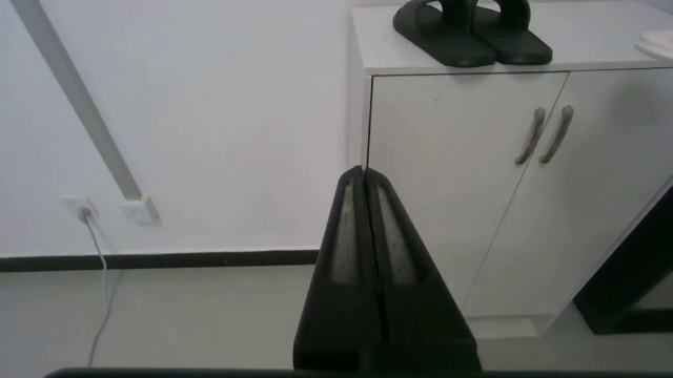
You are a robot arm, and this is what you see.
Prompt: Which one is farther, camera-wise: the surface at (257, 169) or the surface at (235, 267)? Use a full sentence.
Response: Measured from the camera, the farther of the surface at (257, 169) and the surface at (235, 267) is the surface at (235, 267).

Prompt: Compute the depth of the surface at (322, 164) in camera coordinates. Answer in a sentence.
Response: The camera's distance to the surface at (322, 164) comes out to 0.733 m.

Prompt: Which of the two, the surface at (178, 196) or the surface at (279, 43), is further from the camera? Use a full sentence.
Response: Of the surface at (178, 196) and the surface at (279, 43), the one sitting further away is the surface at (178, 196).

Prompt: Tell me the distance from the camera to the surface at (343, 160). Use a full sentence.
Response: The surface at (343, 160) has a depth from the camera of 0.727 m.

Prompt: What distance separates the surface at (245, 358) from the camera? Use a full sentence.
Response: The estimated depth of the surface at (245, 358) from the camera is 0.788 m.

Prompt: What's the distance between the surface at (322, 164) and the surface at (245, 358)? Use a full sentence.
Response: The distance of the surface at (322, 164) from the surface at (245, 358) is about 0.481 m.

